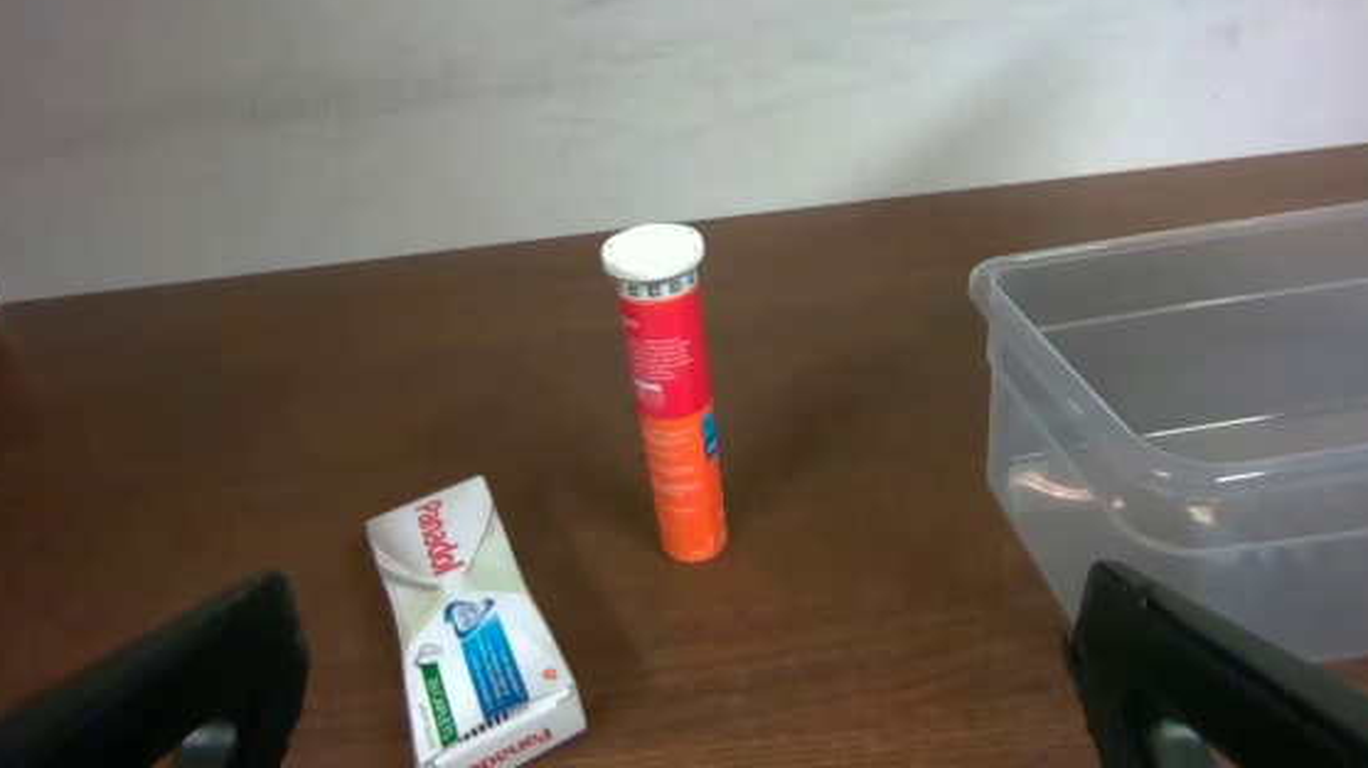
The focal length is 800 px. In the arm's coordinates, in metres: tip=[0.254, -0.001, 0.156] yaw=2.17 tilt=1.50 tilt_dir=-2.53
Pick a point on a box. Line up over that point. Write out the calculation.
Box: pixel (488, 680)
Going straight down, the gripper lands: below the picture
Gap right in the picture: about -0.079 m
Gap up in the picture: about 0.095 m
Picture right, in the arm's axes = (cos(yaw), sin(yaw)) = (cos(2.17), sin(2.17)) = (-0.564, 0.826)
Picture up, in the arm's axes = (-sin(yaw), cos(yaw)) = (-0.826, -0.564)
Move = gap right * picture right + gap up * picture up = -0.079 * (-0.564, 0.826) + 0.095 * (-0.826, -0.564) = (-0.034, -0.119) m
Target = tip + move = (0.254, -0.001) + (-0.034, -0.119) = (0.220, -0.120) m
Length of the move = sqrt((-0.034)^2 + (-0.119)^2) = 0.124 m
Already lined up (within 0.02 m)? 0.124 >= 0.02, so no
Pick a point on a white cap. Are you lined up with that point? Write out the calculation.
White cap: pixel (653, 252)
Going straight down, the gripper lands: below the picture
Gap right in the picture: about -0.018 m
Gap up in the picture: about 0.179 m
Picture right, in the arm's axes = (cos(yaw), sin(yaw)) = (cos(2.17), sin(2.17)) = (-0.564, 0.826)
Picture up, in the arm's axes = (-sin(yaw), cos(yaw)) = (-0.826, -0.564)
Move = gap right * picture right + gap up * picture up = -0.018 * (-0.564, 0.826) + 0.179 * (-0.826, -0.564) = (-0.138, -0.116) m
Target = tip + move = (0.254, -0.001) + (-0.138, -0.116) = (0.116, -0.117) m
Length of the move = sqrt((-0.138)^2 + (-0.116)^2) = 0.180 m
Lined up (within 0.02 m)? 0.180 >= 0.02, so no
